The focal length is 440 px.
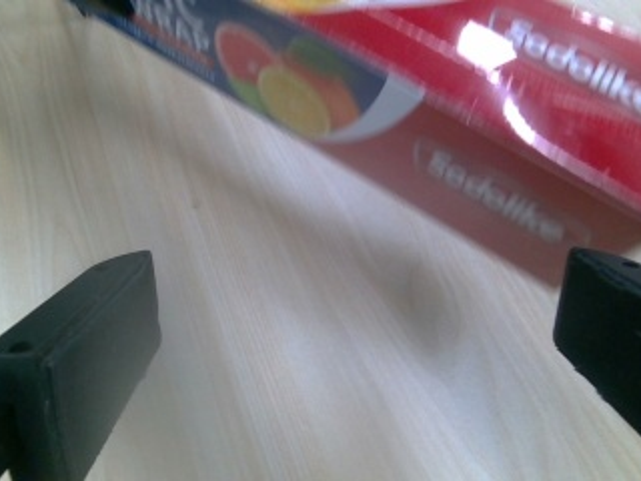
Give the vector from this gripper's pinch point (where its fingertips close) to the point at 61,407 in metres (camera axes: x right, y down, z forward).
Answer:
(-0.045, 0.017, -0.051)

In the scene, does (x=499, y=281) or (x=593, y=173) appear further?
(x=499, y=281)

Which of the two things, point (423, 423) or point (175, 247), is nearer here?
point (423, 423)

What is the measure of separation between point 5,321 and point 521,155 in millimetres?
258

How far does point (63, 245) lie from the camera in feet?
0.810

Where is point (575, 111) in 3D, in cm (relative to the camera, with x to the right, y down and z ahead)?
(7.8, -4.0, 13.3)

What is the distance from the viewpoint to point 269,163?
267 mm

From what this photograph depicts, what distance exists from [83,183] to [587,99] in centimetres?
26.2

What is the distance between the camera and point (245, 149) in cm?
27.2

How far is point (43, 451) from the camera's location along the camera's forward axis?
0.061 m

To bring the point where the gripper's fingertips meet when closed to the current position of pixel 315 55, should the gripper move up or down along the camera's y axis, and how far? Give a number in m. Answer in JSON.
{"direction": "up", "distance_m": 0.070}

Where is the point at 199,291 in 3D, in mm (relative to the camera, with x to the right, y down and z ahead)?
(-66, 28, 235)

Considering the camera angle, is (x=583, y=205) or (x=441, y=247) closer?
(x=583, y=205)

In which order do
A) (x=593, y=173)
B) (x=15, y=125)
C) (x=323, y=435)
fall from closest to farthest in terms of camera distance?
(x=593, y=173), (x=323, y=435), (x=15, y=125)

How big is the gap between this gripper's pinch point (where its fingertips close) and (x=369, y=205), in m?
0.146

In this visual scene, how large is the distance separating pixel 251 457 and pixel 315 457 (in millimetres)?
30

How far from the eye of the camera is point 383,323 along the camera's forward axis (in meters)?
0.227

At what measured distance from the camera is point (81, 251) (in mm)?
245

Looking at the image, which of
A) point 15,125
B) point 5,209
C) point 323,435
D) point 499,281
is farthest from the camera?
point 15,125

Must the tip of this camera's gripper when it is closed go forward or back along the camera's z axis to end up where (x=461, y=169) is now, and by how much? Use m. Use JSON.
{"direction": "forward", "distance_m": 0.038}

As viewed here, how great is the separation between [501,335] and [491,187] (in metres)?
0.105

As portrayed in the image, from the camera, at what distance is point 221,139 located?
10.83 inches

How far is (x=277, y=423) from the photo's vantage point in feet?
0.684

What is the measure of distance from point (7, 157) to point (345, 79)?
0.787ft

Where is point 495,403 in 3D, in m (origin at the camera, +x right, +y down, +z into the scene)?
(0.085, 0.079, 0.210)

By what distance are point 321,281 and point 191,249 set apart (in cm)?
7.6

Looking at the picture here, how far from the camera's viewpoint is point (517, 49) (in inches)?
5.59
